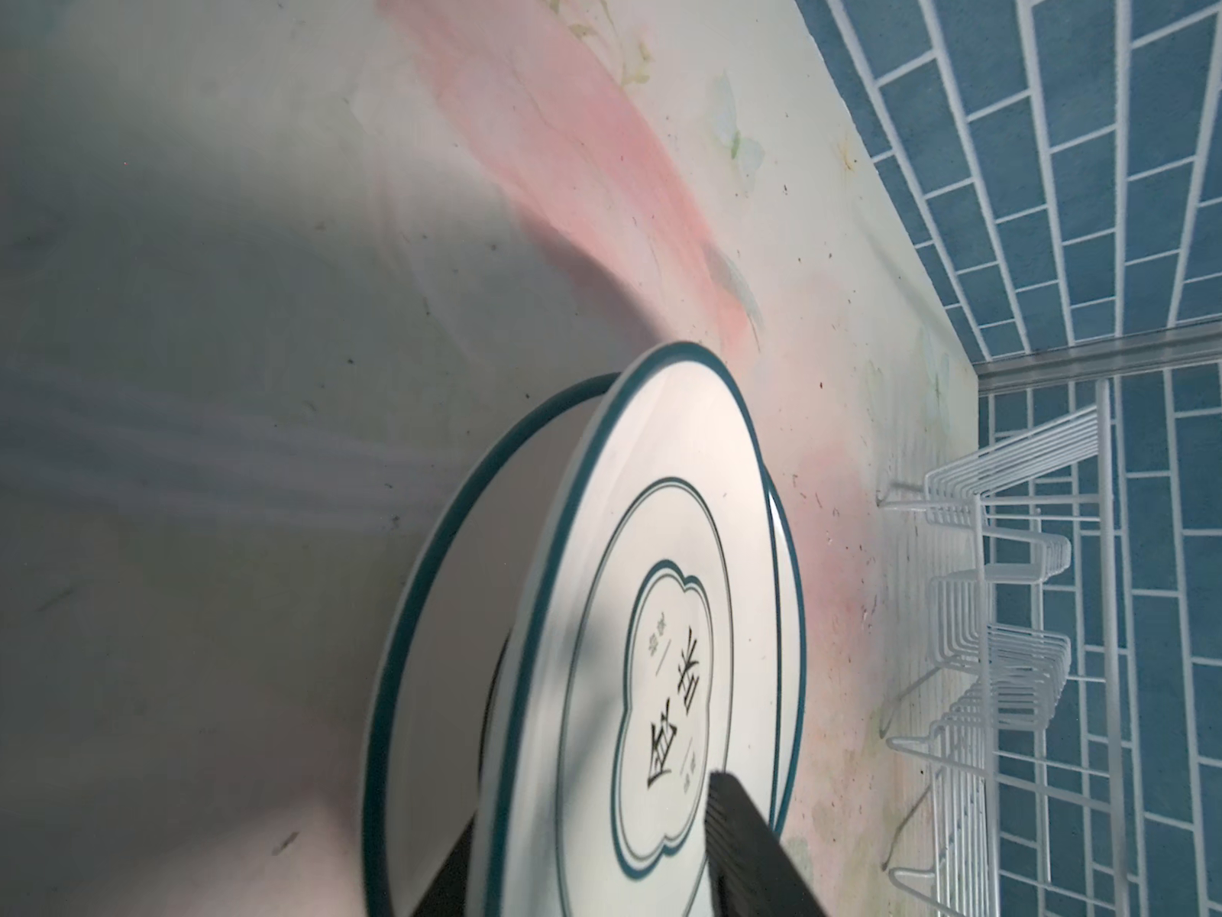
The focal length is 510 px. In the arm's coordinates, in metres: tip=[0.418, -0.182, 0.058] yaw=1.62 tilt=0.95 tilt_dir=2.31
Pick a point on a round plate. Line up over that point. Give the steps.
Round plate: at (639, 679)
Spot straight below the gripper: (584, 789)
Offset right in the picture ~ 0.028 m
Offset up in the picture ~ 0.013 m
Picture right, in the arm's axes = (cos(yaw), sin(yaw)) = (cos(1.62), sin(1.62)) = (-0.049, 0.999)
Picture up, in the arm's axes = (-sin(yaw), cos(yaw)) = (-0.999, -0.049)
Move = offset right * picture right + offset up * picture up = 0.028 * (-0.049, 0.999) + 0.013 * (-0.999, -0.049) = (-0.014, 0.027) m
Target = tip + move = (0.418, -0.182) + (-0.014, 0.027) = (0.404, -0.155) m
Distance to move = sqrt((-0.014)**2 + 0.027**2) = 0.030 m
Lined up to begin with (within 0.02 m)? 0.030 >= 0.02, so no
